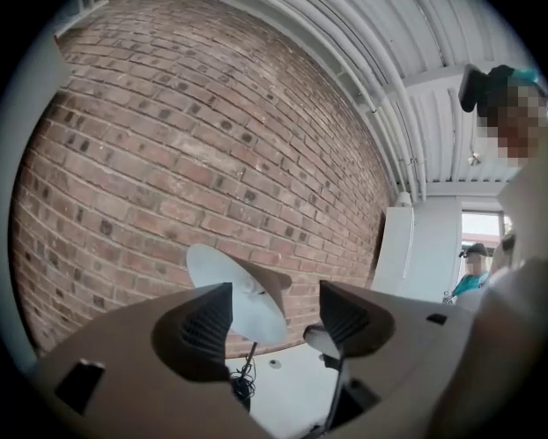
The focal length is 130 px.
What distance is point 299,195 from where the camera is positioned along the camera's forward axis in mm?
534

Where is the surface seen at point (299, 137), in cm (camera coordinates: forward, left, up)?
(51.9, -10.7, 35.7)

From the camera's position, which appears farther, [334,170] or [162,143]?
[334,170]

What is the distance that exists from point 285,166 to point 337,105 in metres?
0.738

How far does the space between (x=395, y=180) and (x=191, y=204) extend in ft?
8.527

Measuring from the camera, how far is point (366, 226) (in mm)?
936

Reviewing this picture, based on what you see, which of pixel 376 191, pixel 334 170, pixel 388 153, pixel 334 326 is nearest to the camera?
pixel 334 326

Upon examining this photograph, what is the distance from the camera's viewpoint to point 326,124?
2.046 feet

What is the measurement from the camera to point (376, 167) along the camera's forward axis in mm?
1079

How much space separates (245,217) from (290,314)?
0.497 m

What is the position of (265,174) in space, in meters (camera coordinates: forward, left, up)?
(0.446, 0.029, 0.156)

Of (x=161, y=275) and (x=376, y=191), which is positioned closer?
(x=161, y=275)

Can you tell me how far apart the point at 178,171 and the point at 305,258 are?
56.5 centimetres

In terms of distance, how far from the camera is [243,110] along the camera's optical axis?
38.3cm

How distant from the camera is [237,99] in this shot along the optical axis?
0.366 metres

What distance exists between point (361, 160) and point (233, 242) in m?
1.060

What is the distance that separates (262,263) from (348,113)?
3.888 feet

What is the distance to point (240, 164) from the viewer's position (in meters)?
0.397

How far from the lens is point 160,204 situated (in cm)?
28.7

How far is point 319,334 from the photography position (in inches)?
5.60

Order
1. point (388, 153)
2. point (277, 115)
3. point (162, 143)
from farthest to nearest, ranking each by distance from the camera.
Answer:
point (388, 153) > point (277, 115) > point (162, 143)

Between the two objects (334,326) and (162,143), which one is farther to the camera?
(162,143)

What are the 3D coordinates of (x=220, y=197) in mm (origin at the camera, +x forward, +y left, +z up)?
(372, 155, 63)
